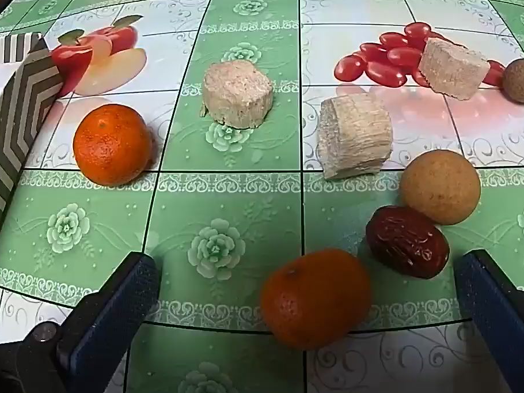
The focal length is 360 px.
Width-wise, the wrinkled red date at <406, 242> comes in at 20 mm.
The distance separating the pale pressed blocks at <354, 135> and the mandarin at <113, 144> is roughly 86 mm.
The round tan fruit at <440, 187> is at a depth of 107 mm.
